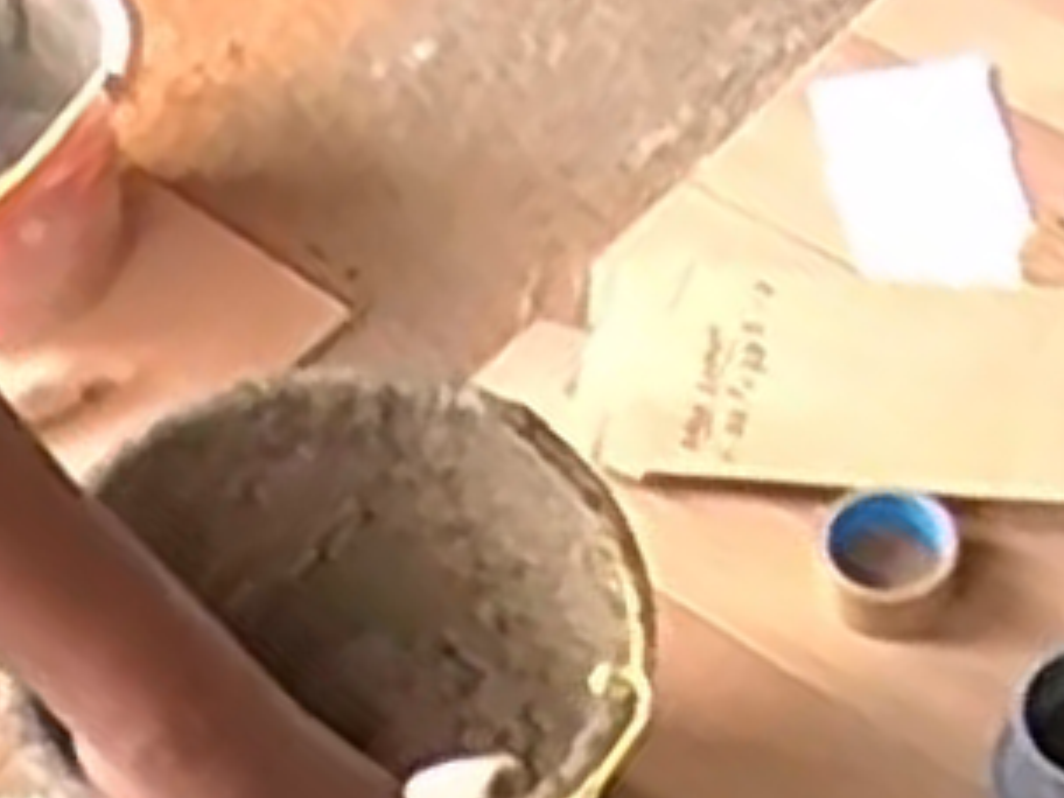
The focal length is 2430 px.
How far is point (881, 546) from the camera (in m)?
1.496
